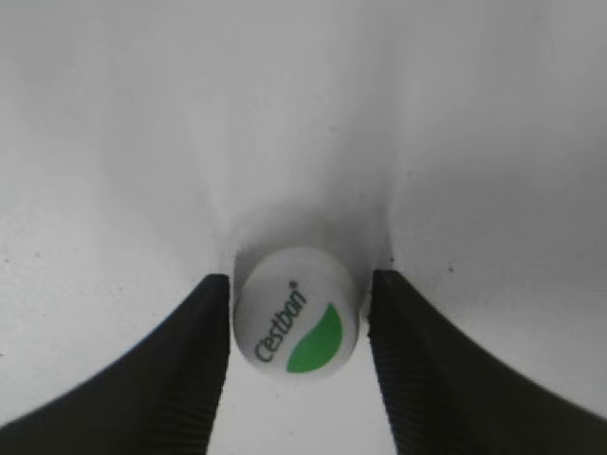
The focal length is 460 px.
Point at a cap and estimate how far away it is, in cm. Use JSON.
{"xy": [295, 325], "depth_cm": 10.6}
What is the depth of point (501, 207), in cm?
10.7
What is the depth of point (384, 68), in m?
0.100
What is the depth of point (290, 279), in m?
0.105
